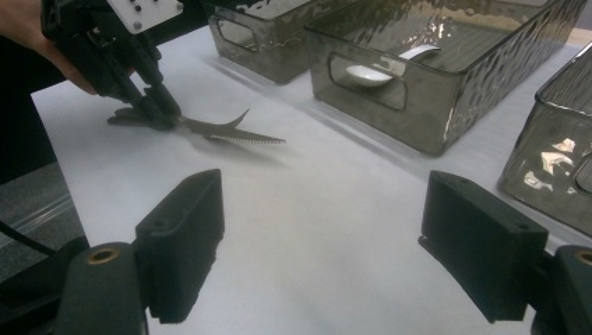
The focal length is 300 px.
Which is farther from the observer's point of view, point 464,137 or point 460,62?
point 460,62

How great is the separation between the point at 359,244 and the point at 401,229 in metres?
0.031

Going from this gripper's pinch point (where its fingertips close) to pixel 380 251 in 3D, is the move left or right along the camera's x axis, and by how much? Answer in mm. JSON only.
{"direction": "right", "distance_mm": 46}

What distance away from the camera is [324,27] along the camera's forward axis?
0.294 meters

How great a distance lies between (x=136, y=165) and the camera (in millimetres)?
292

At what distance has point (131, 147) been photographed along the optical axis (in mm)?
313

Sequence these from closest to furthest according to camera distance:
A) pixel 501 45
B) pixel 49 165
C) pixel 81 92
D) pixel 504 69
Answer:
pixel 501 45 → pixel 504 69 → pixel 81 92 → pixel 49 165

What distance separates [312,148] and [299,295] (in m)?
0.132

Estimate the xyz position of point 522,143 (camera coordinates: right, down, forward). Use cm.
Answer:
(13.8, -1.5, 18.3)

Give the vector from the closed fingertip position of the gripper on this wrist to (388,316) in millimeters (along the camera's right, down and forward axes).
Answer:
(43, 77, 57)

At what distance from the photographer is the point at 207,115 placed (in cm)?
33.6

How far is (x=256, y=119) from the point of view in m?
0.319

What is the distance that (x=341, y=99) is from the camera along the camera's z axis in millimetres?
295

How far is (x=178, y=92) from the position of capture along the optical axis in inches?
14.92

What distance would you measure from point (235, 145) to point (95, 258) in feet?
0.767

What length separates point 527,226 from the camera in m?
0.068

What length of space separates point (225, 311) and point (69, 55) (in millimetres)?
240

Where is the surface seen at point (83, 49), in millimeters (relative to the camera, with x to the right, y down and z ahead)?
(-176, -98, 249)

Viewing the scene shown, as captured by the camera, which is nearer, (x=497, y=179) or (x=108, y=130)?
(x=497, y=179)

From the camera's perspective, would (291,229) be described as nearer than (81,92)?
Yes

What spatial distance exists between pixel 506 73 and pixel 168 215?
11.30 inches

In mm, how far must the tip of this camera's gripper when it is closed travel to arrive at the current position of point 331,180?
134

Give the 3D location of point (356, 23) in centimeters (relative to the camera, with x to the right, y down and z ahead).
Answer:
(6.5, -15.4, 32.2)

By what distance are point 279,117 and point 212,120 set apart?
0.074 m

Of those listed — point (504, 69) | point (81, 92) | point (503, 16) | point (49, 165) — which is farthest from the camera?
point (49, 165)

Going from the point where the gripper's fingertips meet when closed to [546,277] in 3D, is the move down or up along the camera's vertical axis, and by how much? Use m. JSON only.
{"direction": "down", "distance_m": 0.017}

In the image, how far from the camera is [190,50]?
0.463 m
